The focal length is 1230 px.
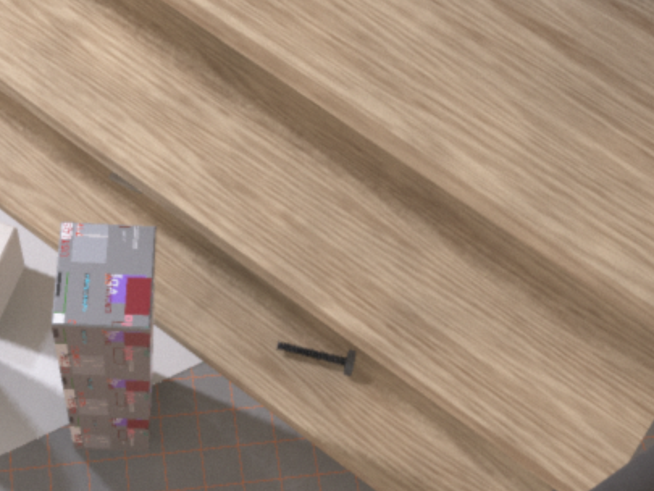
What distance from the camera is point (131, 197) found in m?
0.71

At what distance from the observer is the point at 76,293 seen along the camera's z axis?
494 mm

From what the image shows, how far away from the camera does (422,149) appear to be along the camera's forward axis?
38.8cm

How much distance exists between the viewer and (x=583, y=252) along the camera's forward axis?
38.1 centimetres

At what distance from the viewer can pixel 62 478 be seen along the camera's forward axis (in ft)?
2.14

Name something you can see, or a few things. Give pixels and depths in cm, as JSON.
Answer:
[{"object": "bolt", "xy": [322, 356], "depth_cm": 67.9}]

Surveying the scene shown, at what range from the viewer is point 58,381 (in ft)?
2.21

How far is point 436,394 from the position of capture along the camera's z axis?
0.53 metres
